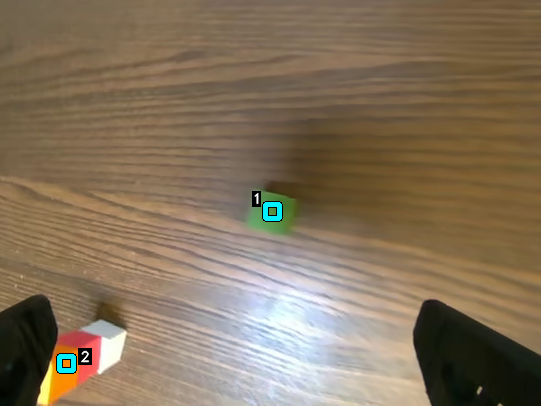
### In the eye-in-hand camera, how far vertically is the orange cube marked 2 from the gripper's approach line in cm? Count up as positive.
-12.4

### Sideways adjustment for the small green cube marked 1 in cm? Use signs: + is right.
2.6

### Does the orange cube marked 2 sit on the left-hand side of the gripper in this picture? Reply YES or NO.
YES.

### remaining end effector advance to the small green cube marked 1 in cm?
14.2

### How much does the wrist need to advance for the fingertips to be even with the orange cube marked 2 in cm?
8.3

